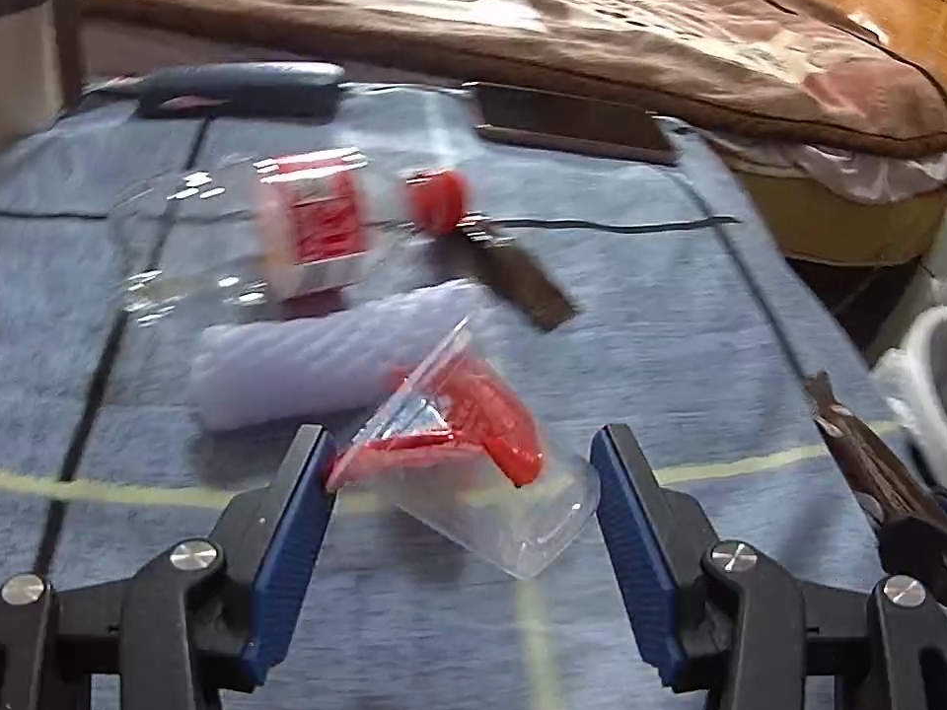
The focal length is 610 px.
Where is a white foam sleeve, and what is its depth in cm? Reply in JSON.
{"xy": [313, 368], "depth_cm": 19.5}
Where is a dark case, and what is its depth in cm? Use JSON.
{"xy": [244, 87], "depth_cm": 37.8}
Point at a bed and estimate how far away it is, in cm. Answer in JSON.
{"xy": [520, 8], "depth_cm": 100.9}
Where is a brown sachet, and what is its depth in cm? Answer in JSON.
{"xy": [520, 279], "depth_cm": 27.8}
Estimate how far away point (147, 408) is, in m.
0.198
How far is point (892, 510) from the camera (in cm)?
12.9
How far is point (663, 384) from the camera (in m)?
0.248
